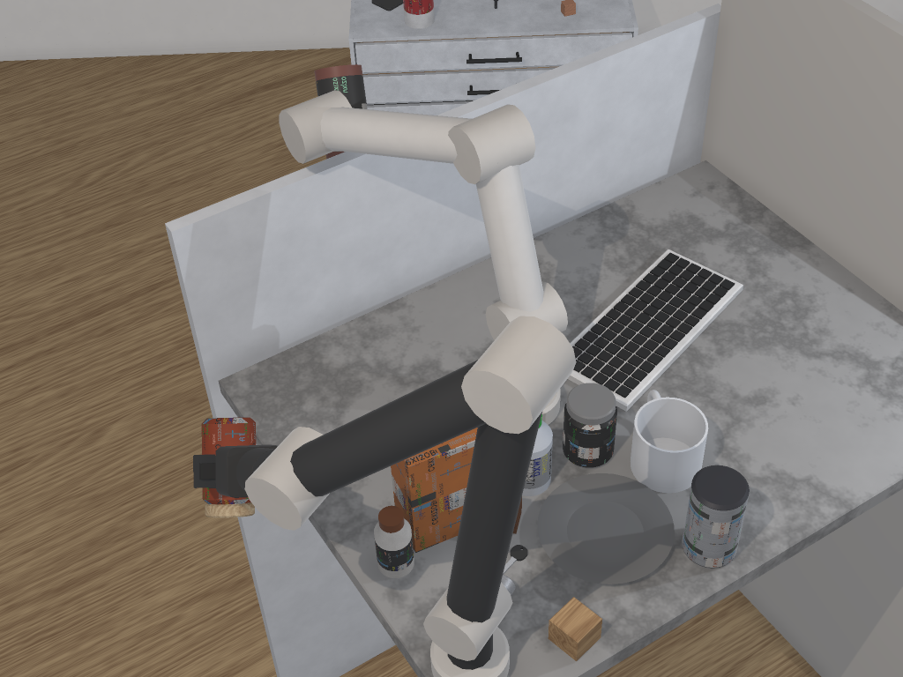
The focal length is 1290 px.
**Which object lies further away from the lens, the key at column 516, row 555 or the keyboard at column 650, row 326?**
The keyboard

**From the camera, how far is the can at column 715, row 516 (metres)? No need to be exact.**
1.5 meters

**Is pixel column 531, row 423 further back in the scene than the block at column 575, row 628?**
No

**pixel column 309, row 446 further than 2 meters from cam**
No

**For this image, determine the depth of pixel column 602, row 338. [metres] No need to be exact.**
1.8 meters

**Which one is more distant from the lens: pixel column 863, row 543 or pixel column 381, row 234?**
Pixel column 863, row 543

